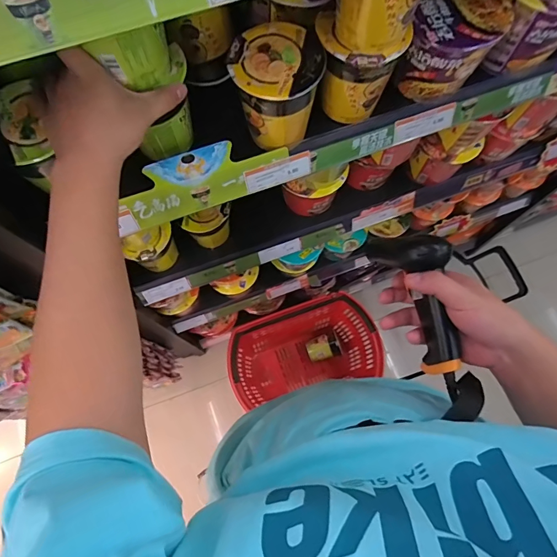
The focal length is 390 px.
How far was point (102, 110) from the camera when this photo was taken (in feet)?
1.133

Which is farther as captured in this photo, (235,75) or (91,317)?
(235,75)

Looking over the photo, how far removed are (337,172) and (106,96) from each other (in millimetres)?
435

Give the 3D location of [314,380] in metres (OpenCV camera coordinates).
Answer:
(0.137, 0.395, 1.497)

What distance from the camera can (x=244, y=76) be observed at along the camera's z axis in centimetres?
42.0

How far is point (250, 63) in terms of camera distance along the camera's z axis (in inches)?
16.77

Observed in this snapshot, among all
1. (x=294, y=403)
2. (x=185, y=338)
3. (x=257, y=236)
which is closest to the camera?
(x=294, y=403)

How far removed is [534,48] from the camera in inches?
20.12

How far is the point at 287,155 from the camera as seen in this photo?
0.516 m

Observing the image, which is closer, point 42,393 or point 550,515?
point 550,515

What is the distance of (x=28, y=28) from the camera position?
255 millimetres

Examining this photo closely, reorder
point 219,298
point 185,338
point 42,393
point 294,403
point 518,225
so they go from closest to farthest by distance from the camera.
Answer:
point 42,393 → point 294,403 → point 219,298 → point 185,338 → point 518,225

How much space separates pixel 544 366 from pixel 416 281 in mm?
141

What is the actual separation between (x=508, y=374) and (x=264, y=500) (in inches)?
10.71

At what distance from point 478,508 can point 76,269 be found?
0.333 meters

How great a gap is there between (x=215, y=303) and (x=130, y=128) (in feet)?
2.434

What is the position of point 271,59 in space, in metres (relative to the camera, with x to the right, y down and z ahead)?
(-0.008, -0.241, 0.427)

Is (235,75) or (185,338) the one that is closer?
(235,75)

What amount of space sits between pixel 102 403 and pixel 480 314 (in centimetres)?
34.6

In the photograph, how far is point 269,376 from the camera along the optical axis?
58.38 inches

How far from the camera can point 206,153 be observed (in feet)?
1.545

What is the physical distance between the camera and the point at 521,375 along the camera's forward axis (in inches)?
14.73

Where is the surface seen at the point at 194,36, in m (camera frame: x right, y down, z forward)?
(-0.107, -0.308, 0.494)
